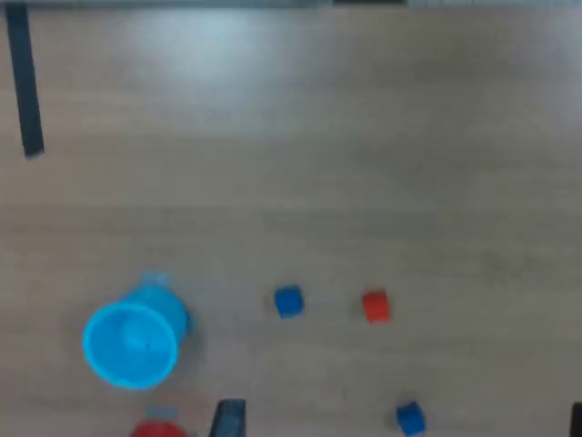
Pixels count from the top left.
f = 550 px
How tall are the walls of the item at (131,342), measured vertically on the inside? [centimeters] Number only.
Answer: 6.9
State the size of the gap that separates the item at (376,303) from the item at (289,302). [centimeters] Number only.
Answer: 6.6
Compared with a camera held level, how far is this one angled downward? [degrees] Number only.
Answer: 73
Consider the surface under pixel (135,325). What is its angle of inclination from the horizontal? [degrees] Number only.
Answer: 1
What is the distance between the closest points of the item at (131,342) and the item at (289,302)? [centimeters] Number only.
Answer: 10.1
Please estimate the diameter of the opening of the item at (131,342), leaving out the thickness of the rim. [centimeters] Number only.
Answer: 9.0
